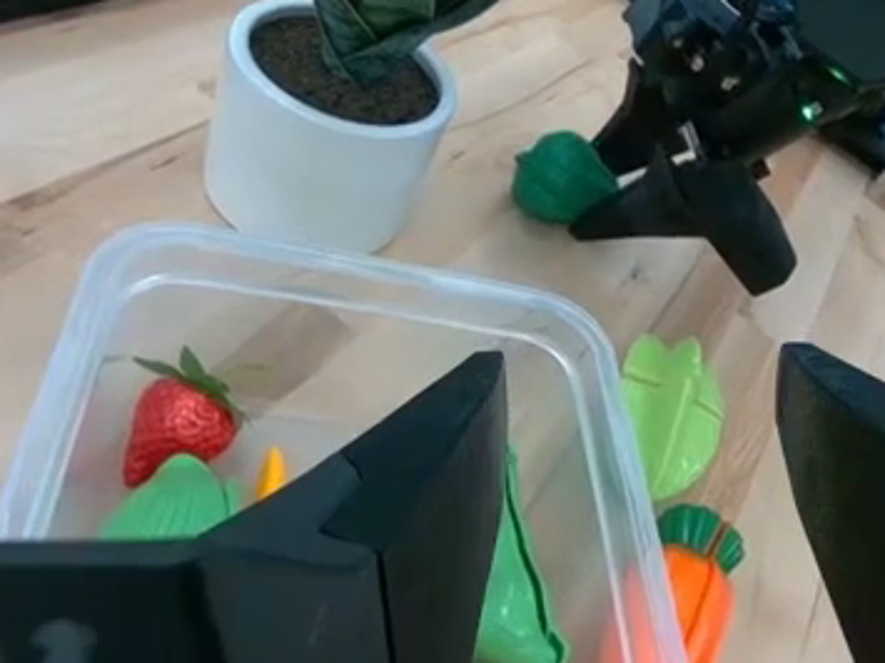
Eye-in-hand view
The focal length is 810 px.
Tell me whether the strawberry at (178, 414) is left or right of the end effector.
left
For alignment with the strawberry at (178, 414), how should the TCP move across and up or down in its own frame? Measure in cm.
left by 12.7, then down by 7.7
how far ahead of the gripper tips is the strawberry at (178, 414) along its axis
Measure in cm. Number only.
11.4
